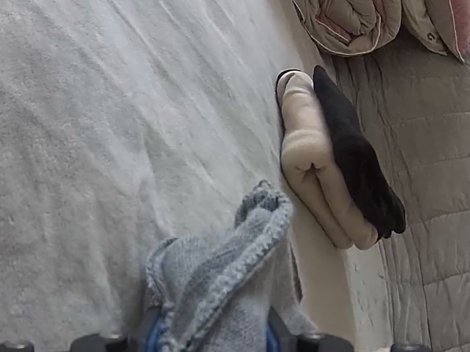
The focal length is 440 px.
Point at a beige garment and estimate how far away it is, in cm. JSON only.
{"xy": [313, 175], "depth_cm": 43.1}
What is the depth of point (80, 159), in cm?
15.6
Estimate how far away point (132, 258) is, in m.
0.168
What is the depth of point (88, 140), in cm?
16.3
